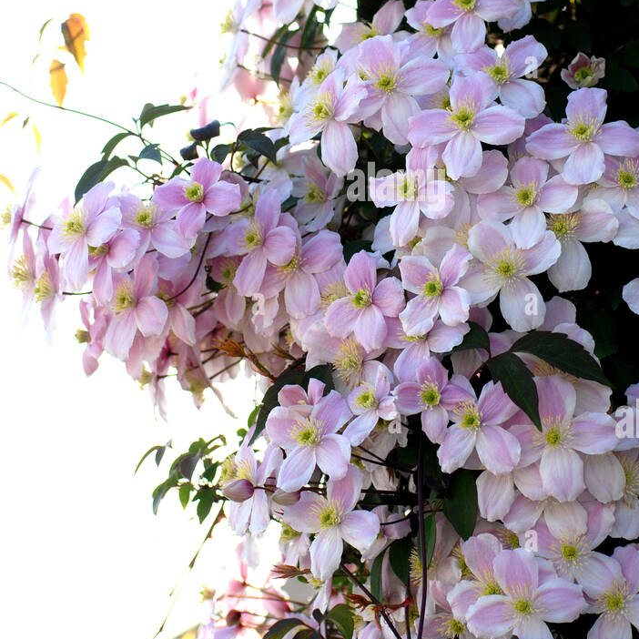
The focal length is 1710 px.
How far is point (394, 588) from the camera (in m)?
0.84
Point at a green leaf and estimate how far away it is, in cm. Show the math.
Location: (561, 355)
Endpoints: (520, 336), (613, 385)
Size in pixels = sqrt((613 - 520)**2 + (385 - 336)**2) = 105 px
True size ~ 4.8 cm
Depth = focal length * true size / size in pixels = 1710 * 4.8 / 105 = 78.2 cm
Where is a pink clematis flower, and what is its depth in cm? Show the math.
Location: (565, 439)
Endpoints: (559, 375), (570, 501)
Size in pixels = sqrt((570 - 559)**2 + (501 - 375)**2) = 126 px
True size ~ 5.8 cm
Depth = focal length * true size / size in pixels = 1710 * 5.8 / 126 = 78.7 cm
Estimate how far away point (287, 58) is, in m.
1.05
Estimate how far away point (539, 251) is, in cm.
79.5
